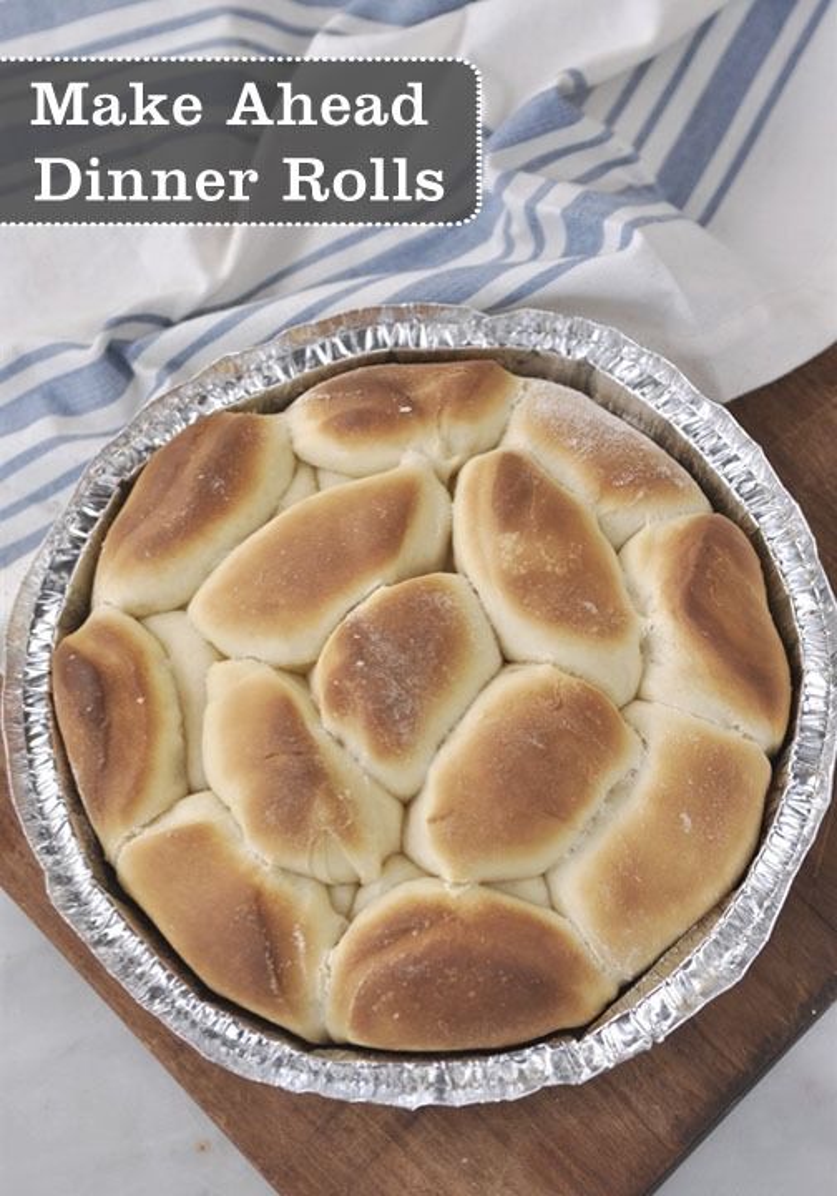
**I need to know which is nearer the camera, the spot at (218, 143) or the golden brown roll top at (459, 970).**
golden brown roll top at (459, 970)

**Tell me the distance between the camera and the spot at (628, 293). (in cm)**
77.1

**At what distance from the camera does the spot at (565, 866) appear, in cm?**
67.3

